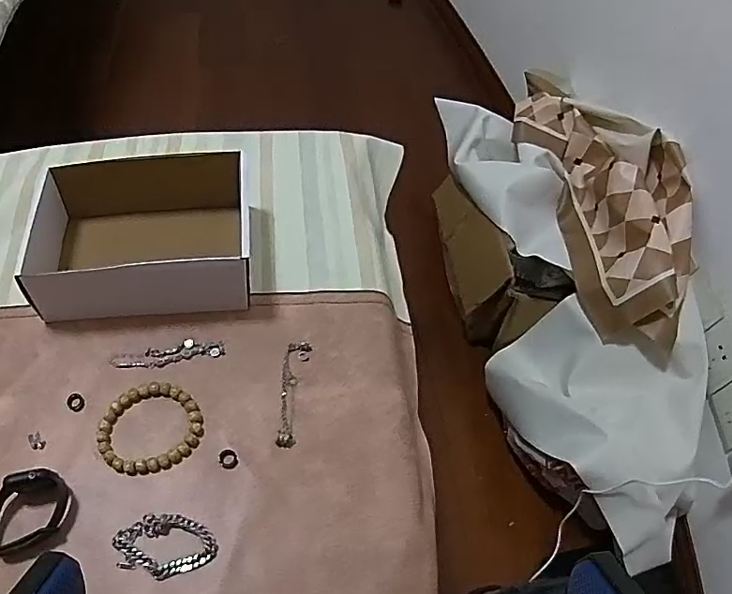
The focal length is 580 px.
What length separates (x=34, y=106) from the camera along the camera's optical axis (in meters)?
1.225

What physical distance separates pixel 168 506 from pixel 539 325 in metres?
0.640

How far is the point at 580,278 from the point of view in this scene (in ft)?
2.710

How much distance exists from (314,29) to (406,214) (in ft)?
2.436

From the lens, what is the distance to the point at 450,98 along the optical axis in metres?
1.423

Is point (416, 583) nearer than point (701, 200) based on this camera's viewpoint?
Yes

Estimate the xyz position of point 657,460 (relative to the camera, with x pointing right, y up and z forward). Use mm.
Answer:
(411, -212, 711)

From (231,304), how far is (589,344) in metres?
0.566

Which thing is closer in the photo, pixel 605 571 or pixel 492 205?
pixel 605 571

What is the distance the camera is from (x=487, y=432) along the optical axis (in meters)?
0.918

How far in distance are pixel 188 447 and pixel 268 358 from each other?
95 millimetres

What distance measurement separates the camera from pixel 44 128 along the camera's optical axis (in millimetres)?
1181

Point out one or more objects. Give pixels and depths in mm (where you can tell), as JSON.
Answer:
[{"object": "black band", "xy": [28, 509]}, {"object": "empty white cardboard box", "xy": [142, 293], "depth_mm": 426}, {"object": "silver chain bracelet", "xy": [166, 544]}, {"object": "thin silver chain", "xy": [171, 355]}, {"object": "wooden bead bracelet", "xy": [150, 430]}]

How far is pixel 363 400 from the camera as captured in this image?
1.440 feet

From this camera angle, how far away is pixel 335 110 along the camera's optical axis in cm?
131.9

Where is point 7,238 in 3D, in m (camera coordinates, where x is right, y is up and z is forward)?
(-0.338, 0.068, 0.475)

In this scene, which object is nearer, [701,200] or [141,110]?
[701,200]

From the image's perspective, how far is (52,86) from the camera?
4.180 ft
